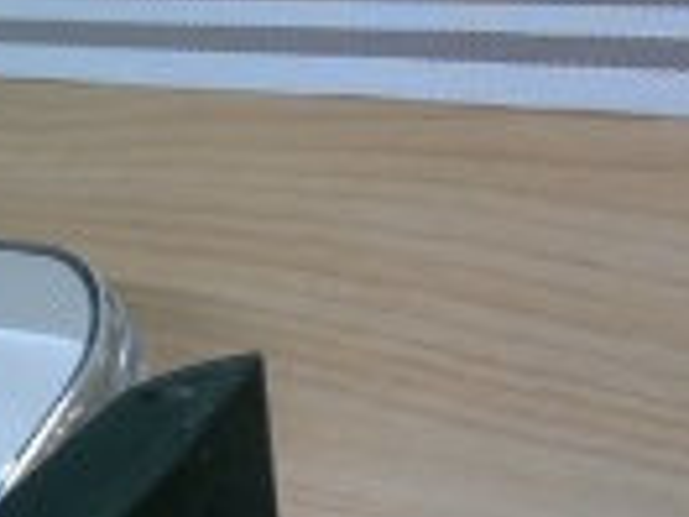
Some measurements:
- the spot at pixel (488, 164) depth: 0.246 m
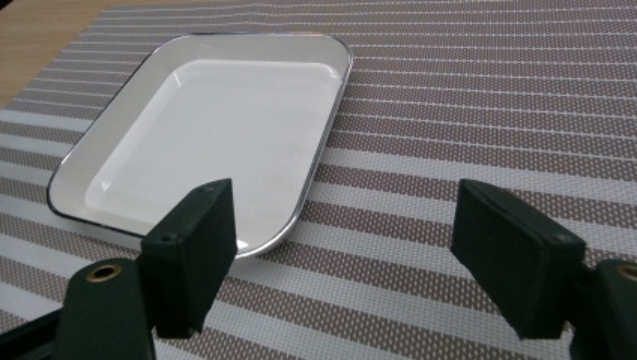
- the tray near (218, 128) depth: 0.202 m
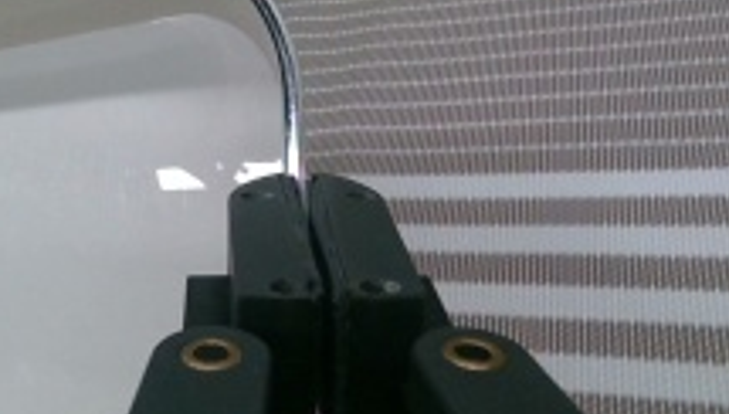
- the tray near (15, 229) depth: 0.156 m
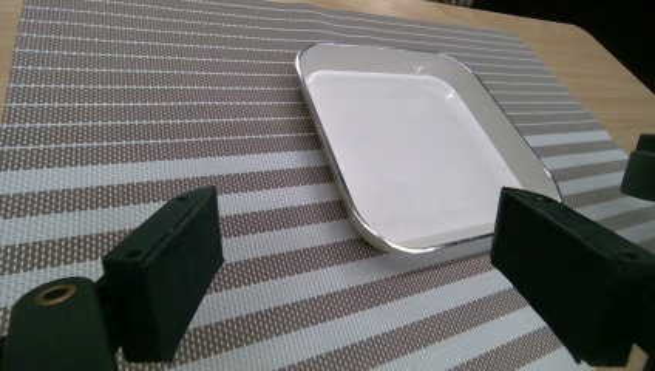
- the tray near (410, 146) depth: 0.225 m
